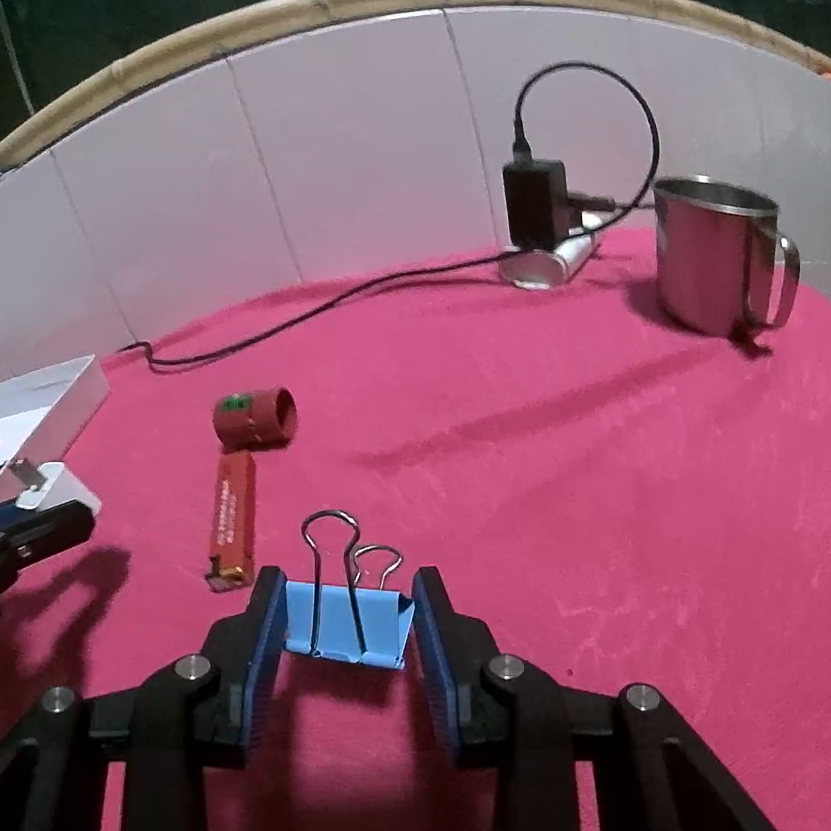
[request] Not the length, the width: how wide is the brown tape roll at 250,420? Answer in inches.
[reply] 1.2
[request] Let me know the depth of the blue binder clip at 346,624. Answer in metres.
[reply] 0.110
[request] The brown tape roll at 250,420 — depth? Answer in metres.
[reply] 0.244
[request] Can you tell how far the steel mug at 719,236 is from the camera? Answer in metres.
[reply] 0.178
